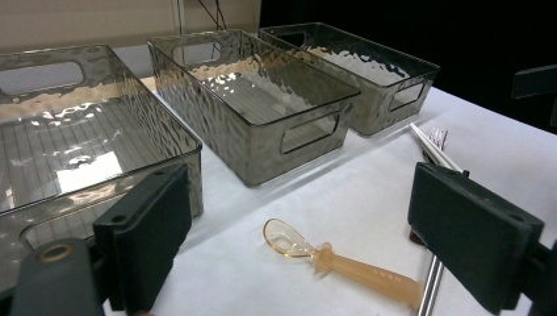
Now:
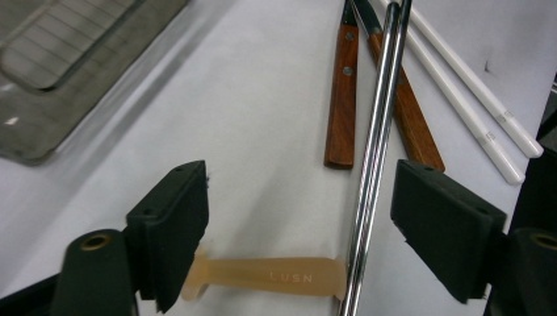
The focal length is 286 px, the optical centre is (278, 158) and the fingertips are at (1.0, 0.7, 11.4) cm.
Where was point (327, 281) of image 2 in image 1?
[410, 288]
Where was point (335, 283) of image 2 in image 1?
[415, 292]
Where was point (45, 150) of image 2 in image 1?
[259, 181]
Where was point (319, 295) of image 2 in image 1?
[401, 300]
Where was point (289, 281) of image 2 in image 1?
[385, 276]
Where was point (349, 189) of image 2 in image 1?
[425, 257]
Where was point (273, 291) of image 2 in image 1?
[370, 287]
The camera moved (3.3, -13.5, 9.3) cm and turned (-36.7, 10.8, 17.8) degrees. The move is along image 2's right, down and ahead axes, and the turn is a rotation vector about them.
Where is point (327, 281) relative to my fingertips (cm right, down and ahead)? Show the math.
Match in image 1: (410, 288)
Lens distortion: small
With the camera's turn undone = (410, 288) rotated by (36.7, -10.8, -17.8) degrees = (348, 62)
Disparity in y = 62 - 281 = -219 px
Pixels from centre = 62 - 158 = -96 px
Depth = (focal length * move down - pixels from centre * move ahead) / disparity = (286 * (-13.5) - (-96) * 9.3) / (-219) = (-3861 - (-892.8)) / (-219) = -2968.2 / (-219) = 13.6 cm
Right of the camera = (x - centre x) * depth / focal length = (327 - 278) * 13.6 / 286 = 2.3 cm
Down from the camera = (y - centre y) * depth / focal length = (281 - 158) * 13.6 / 286 = 5.8 cm
Offset = (right, down, depth) - fingertips = (2.3, 5.8, 13.6) - (1.0, 0.7, 11.4) = (1.3, 5.1, 2.2) cm
Would closing now pinch that exact spot? no
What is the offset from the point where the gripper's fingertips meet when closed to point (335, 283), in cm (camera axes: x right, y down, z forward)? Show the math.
Match in image 1: (415, 292)
Lens distortion: small
With the camera's turn undone = (415, 292) rotated by (36.7, -10.8, -17.8) degrees = (352, 64)
Disparity in y = 64 - 283 = -219 px
Pixels from centre = 64 - 158 = -94 px
Depth = (focal length * move down - pixels from centre * move ahead) / disparity = (286 * (-13.5) - (-94) * 9.3) / (-219) = (-3861 - (-874.2)) / (-219) = -2986.8 / (-219) = 13.6 cm
Right of the camera = (x - centre x) * depth / focal length = (335 - 278) * 13.6 / 286 = 2.7 cm
Down from the camera = (y - centre y) * depth / focal length = (283 - 158) * 13.6 / 286 = 5.9 cm
Offset = (right, down, depth) - fingertips = (2.7, 5.9, 13.6) - (1.0, 0.7, 11.4) = (1.7, 5.2, 2.2) cm
Would closing now pinch that exact spot? no
